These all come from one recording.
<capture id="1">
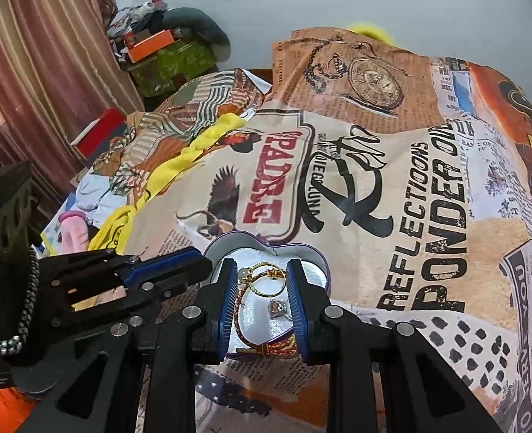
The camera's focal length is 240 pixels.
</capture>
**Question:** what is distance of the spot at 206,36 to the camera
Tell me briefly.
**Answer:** 117.5 centimeters or so.

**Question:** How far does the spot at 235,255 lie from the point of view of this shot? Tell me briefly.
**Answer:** It's roughly 19.8 centimeters from the lens.

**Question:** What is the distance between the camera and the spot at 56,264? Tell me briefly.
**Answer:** The camera is 12.0 centimeters from the spot at 56,264.

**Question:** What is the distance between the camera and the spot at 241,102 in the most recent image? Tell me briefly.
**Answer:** Close to 80.5 centimeters.

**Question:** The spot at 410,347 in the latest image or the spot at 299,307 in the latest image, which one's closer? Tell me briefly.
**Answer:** The spot at 410,347 in the latest image is in front.

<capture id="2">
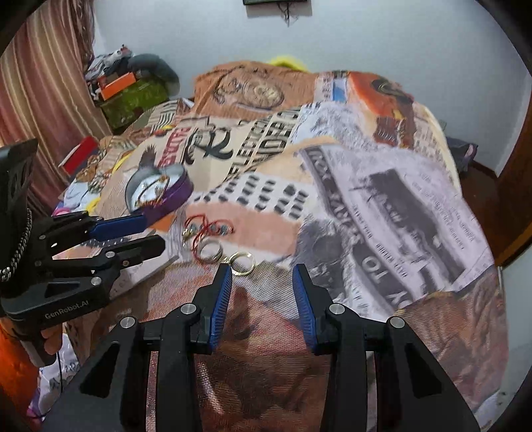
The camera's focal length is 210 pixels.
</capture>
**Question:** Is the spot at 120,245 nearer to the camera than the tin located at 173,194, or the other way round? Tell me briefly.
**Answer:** The spot at 120,245 sits closer.

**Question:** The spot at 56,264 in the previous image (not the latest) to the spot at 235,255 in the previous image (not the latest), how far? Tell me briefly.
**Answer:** About 14.8 centimeters, straight-line.

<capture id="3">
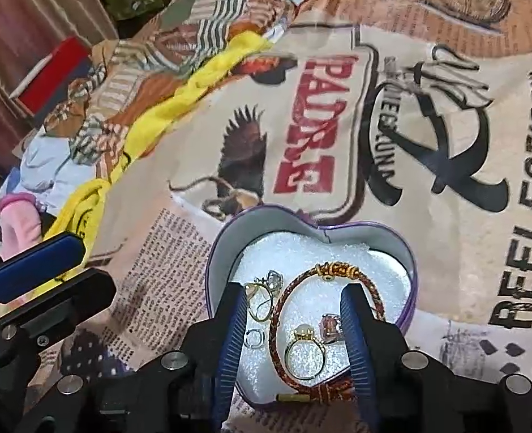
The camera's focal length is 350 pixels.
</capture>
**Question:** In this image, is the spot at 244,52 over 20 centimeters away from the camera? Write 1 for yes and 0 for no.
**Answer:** 1

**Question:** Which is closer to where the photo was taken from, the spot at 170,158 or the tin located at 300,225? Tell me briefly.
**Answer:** the tin located at 300,225

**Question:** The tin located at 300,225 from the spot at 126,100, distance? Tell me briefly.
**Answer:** Looks like 63.6 centimeters.

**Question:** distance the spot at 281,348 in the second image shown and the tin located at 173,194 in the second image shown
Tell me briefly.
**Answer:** Roughly 21.9 centimeters in a straight line.

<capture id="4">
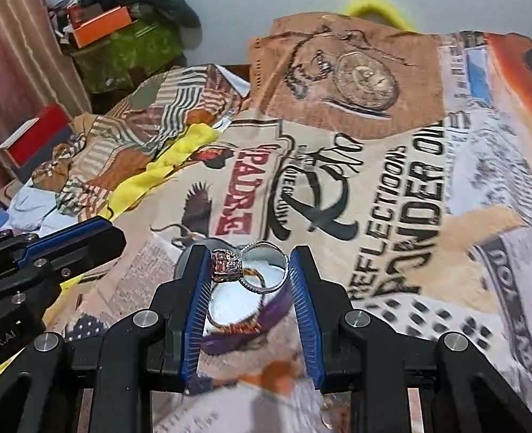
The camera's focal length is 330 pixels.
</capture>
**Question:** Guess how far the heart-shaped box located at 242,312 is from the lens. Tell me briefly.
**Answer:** Close to 24.5 centimeters.

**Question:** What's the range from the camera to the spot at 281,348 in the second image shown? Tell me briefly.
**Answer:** Depth: 10.4 centimeters.

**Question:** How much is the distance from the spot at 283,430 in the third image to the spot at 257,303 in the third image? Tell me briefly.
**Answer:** roughly 6.5 centimeters

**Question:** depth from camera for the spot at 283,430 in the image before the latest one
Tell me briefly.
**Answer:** About 14.8 centimeters from the camera.

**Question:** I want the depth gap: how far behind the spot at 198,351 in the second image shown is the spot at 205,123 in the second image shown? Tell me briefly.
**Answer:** It's 45.2 centimeters farther away.

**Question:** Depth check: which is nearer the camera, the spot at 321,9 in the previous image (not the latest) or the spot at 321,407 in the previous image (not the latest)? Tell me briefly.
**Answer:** The spot at 321,407 in the previous image (not the latest) is nearer the lens.

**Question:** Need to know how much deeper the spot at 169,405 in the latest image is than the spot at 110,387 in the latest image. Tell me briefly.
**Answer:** I'd say 16.0 centimeters.

